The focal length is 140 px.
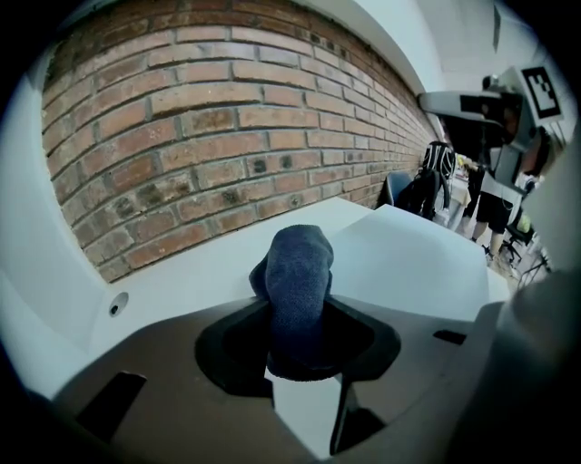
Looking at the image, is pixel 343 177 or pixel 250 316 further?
pixel 343 177

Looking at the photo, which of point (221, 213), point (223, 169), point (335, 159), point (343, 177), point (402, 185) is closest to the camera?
point (223, 169)

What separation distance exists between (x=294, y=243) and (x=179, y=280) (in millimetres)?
266

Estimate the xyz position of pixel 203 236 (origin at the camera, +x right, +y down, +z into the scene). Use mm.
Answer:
(-221, 15, 304)

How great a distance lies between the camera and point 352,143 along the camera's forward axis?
1.489ft

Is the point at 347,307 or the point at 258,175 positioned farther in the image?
the point at 258,175

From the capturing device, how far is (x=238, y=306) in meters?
0.068

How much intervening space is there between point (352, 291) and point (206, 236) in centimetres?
33.4

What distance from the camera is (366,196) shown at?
0.660 metres

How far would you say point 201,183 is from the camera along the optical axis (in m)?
0.256

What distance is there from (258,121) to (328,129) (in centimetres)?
23.1

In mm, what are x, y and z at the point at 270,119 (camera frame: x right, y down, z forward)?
(-53, -270, 274)

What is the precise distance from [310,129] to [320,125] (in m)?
0.043

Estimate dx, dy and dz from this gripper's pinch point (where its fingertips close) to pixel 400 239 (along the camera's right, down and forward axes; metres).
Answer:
(0.171, -0.039, 0.084)

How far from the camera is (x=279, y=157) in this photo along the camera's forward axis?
1.084 ft

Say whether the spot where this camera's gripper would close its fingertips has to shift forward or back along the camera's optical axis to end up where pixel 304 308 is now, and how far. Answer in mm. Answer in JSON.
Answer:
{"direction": "back", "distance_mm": 34}

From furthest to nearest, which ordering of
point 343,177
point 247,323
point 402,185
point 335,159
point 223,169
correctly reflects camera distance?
point 402,185, point 343,177, point 335,159, point 223,169, point 247,323

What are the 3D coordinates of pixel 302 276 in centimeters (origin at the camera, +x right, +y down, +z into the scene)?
(0.6, 2.9, 8.4)

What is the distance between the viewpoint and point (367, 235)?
8.29 inches

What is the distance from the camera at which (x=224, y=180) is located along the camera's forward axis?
0.928 ft

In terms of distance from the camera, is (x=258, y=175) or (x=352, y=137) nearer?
(x=258, y=175)

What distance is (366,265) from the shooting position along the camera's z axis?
16.5 cm

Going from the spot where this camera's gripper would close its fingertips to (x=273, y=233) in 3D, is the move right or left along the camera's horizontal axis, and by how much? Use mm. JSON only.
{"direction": "left", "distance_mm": 55}

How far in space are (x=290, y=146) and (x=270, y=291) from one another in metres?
0.366

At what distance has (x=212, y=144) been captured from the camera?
0.235 meters

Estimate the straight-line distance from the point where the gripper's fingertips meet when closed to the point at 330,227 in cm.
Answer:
25.4

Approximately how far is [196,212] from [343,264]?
31.5 centimetres
